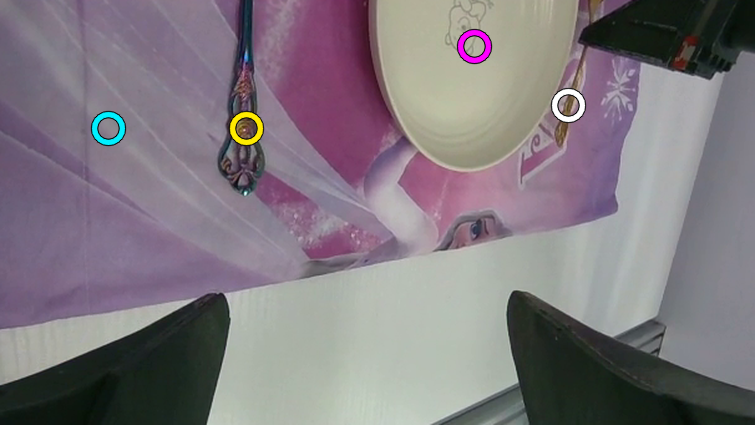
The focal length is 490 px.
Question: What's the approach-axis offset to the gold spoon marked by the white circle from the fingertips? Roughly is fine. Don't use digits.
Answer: Thirty centimetres.

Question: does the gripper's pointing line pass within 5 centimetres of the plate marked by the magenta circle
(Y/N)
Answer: N.

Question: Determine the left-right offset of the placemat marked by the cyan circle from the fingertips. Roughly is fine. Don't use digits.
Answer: Eleven centimetres left.

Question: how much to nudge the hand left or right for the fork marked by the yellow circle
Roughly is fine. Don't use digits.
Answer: Six centimetres left.

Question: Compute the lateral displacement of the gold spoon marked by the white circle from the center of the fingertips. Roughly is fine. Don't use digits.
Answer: Eighteen centimetres right.

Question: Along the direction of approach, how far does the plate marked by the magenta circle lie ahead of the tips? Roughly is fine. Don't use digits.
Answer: Twenty-four centimetres.

